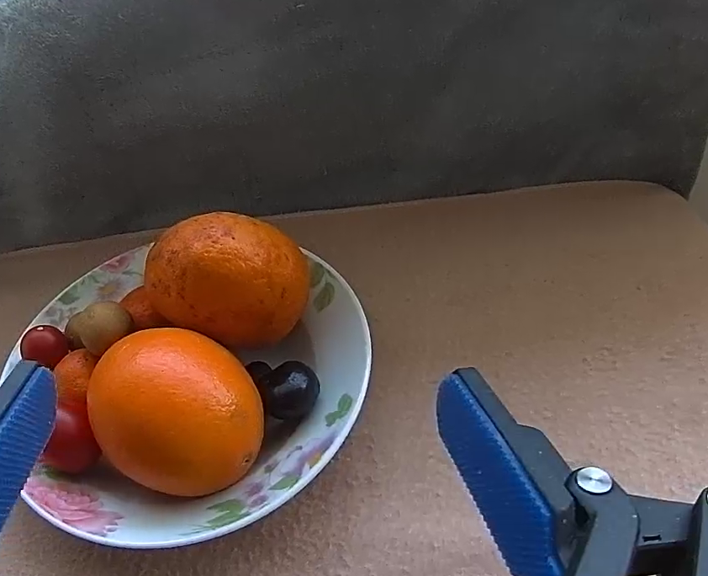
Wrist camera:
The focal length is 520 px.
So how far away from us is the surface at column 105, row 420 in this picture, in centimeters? approximately 17.1 centimeters
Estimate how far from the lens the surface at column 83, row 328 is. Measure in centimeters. approximately 21.6 centimeters
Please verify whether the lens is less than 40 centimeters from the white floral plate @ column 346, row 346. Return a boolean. true
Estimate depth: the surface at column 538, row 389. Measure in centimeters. approximately 22.4 centimeters
